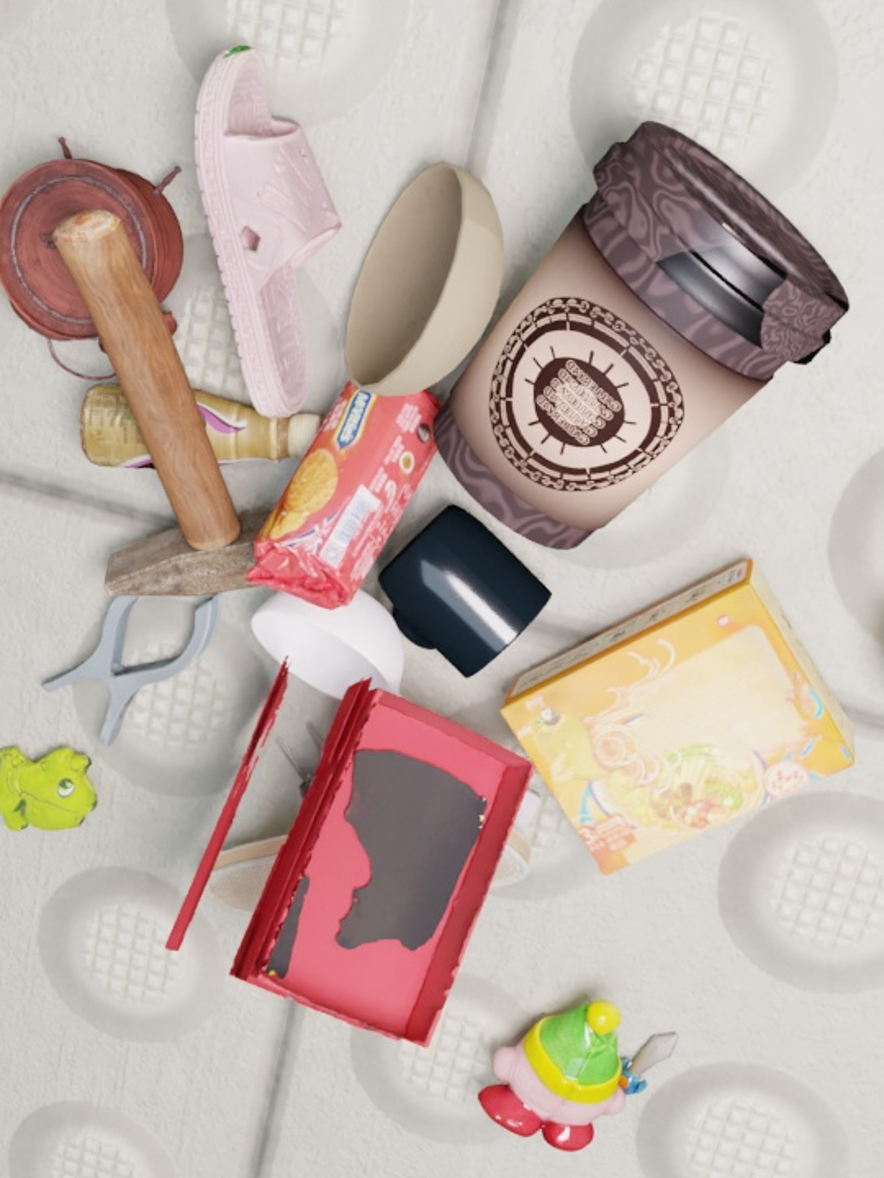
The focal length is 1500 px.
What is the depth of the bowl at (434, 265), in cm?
95.8
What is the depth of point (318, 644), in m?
1.046
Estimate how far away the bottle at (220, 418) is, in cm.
105.8
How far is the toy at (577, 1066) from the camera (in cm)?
114.3
